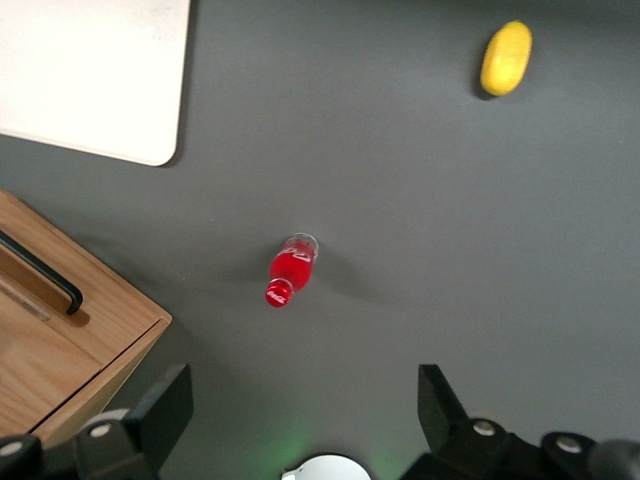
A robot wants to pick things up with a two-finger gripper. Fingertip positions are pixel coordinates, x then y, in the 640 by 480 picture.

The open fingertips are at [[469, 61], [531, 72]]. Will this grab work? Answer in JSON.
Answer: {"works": true}

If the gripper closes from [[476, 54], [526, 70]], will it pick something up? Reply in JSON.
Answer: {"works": true}

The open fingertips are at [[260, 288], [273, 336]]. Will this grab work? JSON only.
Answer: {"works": false, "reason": "slips"}

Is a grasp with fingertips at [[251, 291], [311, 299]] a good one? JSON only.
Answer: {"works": true}

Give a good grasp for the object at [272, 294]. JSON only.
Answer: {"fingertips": [[268, 262], [279, 312]]}

